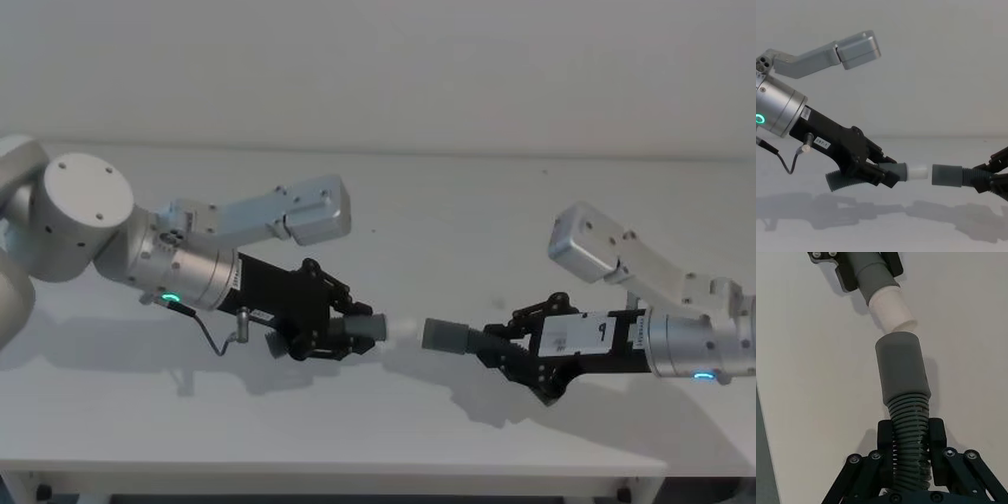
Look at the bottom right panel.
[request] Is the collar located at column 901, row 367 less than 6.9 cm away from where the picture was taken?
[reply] Nope.
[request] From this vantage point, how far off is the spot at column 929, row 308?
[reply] 29.0 cm or so.
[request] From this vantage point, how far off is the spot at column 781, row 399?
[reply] Somewhere near 21.5 cm.
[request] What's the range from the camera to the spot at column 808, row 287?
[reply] Roughly 27.2 cm.
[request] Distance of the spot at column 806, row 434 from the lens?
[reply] Around 20.3 cm.
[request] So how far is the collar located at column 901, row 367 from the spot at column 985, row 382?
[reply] That's roughly 12.1 cm.
